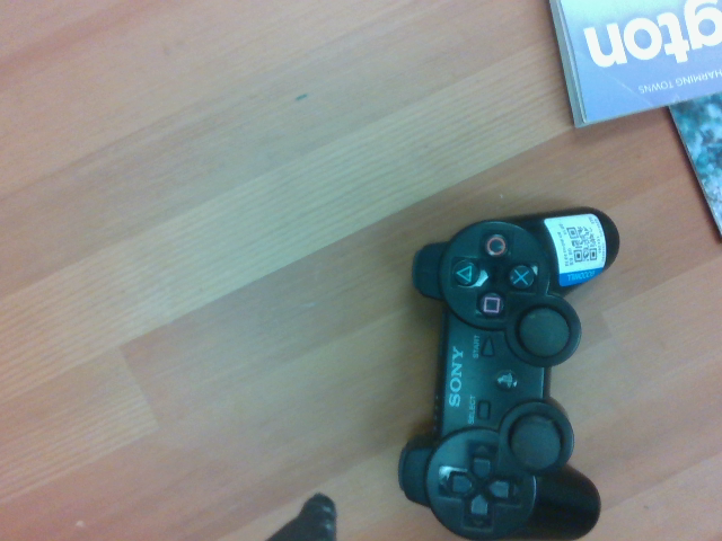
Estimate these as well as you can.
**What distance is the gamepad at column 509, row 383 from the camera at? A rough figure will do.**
273 millimetres

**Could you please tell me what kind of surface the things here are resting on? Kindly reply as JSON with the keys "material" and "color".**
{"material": "wood or wood-look", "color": "light reddish-brown"}

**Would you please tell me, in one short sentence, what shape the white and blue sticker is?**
The sticker is roughly rectangular.

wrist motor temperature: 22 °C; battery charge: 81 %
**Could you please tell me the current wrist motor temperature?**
22 °C

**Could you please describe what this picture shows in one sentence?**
A black Sony game controller with a sticker on one grip lies on a wood-grain surface, with parts of printed booklets or magazines at the upper right and a dark gripper tip at the bottom edge.

